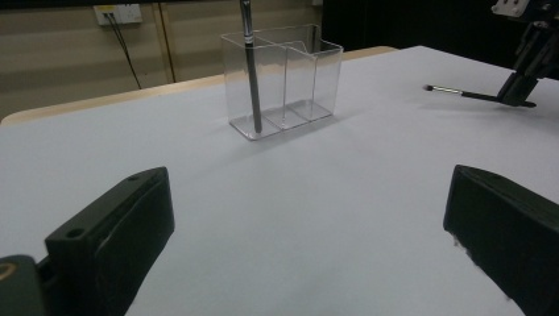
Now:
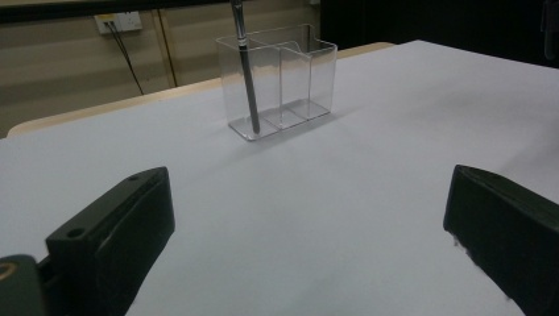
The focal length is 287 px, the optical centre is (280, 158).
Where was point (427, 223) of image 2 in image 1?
[430, 230]
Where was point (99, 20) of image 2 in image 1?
[98, 11]
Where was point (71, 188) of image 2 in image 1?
[67, 182]
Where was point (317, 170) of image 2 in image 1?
[319, 172]
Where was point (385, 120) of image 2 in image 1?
[388, 124]
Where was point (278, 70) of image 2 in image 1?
[283, 69]
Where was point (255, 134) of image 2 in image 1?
[256, 134]
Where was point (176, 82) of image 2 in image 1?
[174, 77]
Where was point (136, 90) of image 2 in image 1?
[134, 83]
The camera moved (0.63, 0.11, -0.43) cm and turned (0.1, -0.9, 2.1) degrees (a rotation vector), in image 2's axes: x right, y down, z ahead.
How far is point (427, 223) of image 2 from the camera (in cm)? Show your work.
Same point in image 1: (430, 230)
Lens distortion: small
Corrected for the turn = (430, 230) rotated by (-0.1, 0.9, -2.1) degrees = (438, 225)
Parallax in x = 438 - 427 = 11 px
Pixels from centre = 438 - 280 = 158 px
Depth = (focal length * move right - pixels from centre * move ahead) / parallax = (287 * 0.63 - 158 * (-0.43)) / 11 = (180.81 - (-67.94)) / 11 = 248.75 / 11 = 22.6 cm
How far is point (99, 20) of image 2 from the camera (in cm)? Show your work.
Same point in image 1: (98, 11)
Lens distortion: small
Corrected for the turn = (98, 11) rotated by (-0.1, 0.9, -2.1) degrees = (99, 20)
Parallax in x = 99 - 99 = 0 px, too small to triangulate
Depth ≈ 115.9 cm
